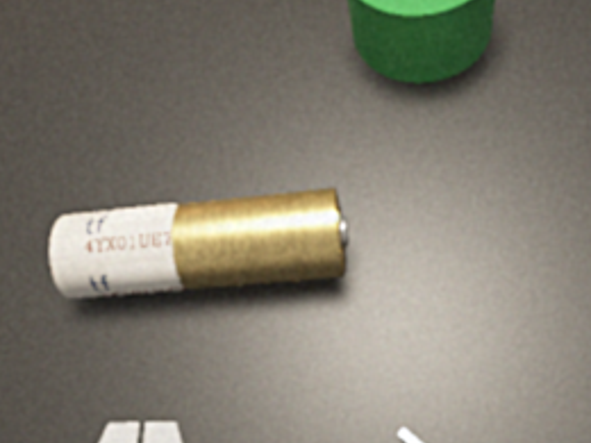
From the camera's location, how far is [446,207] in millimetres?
191

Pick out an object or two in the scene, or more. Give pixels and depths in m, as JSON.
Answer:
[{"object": "battery", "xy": [201, 244], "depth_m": 0.174}]

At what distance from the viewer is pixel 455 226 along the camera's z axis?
189 mm

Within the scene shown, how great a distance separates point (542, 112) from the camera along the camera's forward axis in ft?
0.648

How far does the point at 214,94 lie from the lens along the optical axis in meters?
0.215

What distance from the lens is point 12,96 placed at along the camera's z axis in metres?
0.227

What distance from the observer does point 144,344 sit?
0.188 meters
